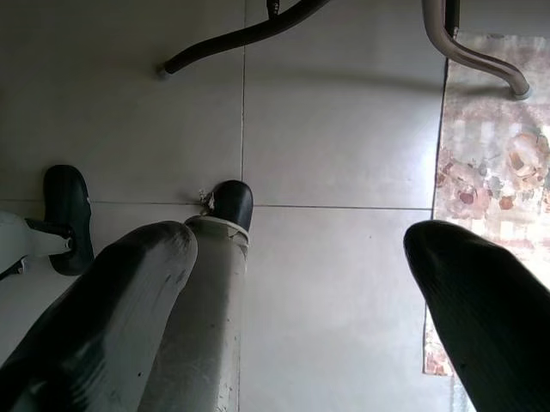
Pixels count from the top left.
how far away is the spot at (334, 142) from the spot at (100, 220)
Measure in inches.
17.5 inches
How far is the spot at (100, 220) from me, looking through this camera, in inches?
24.7 inches
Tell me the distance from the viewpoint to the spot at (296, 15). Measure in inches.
16.0 inches
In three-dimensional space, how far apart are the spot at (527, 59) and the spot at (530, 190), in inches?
9.3 inches
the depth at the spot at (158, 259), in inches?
3.0 inches
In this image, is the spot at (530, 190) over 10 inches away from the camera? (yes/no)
yes
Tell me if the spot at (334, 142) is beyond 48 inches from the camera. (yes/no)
no
